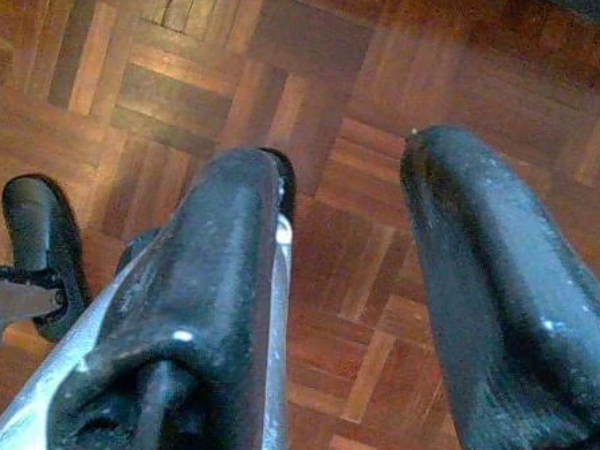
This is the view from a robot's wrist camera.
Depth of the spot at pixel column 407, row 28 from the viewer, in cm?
62.9
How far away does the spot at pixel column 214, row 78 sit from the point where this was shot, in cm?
65.4
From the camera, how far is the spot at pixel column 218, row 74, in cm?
65.3
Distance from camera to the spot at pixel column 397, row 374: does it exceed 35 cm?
yes
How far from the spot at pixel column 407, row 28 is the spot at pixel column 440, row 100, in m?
0.093
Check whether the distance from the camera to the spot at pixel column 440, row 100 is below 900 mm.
yes
